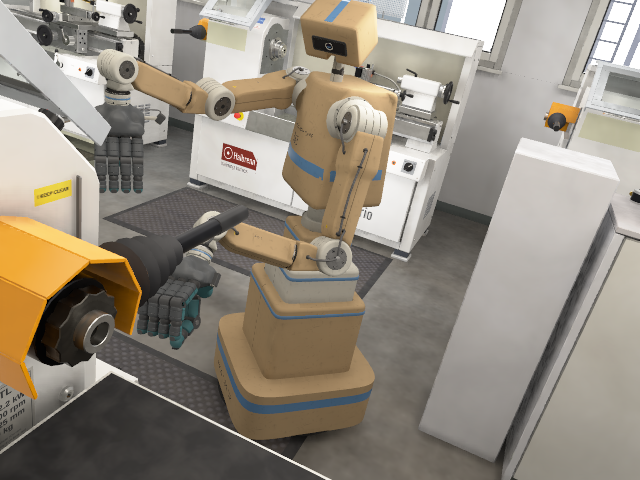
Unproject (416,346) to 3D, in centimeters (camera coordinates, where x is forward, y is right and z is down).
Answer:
(250.8, 45.5, 50.2)

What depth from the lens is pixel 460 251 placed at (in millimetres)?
3667

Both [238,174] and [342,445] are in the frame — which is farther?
[238,174]

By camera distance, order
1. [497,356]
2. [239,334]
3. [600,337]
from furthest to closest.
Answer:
1. [239,334]
2. [497,356]
3. [600,337]

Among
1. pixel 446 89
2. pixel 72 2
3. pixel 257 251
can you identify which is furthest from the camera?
pixel 72 2

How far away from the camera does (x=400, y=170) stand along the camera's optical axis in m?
3.032

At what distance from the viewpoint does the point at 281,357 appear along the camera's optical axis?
176.2cm

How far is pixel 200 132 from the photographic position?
11.788 feet

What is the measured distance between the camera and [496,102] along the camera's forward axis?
12.960 feet

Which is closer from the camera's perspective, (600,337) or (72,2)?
(600,337)

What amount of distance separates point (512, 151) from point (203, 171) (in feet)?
7.514

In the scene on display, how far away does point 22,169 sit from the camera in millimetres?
594

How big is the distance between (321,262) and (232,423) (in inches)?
31.83

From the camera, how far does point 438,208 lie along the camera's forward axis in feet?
14.348

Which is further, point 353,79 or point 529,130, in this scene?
point 529,130

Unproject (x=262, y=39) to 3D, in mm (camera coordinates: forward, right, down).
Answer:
(3273, -353, -1233)

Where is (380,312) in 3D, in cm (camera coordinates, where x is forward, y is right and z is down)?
(272.6, 31.0, 37.1)

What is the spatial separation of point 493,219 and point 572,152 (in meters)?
0.366

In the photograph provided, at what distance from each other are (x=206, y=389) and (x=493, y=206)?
2.972m

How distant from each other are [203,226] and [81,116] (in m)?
0.229

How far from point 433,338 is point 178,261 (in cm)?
205.7

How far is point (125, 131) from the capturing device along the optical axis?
1304 mm

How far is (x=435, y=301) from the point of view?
2.945 meters
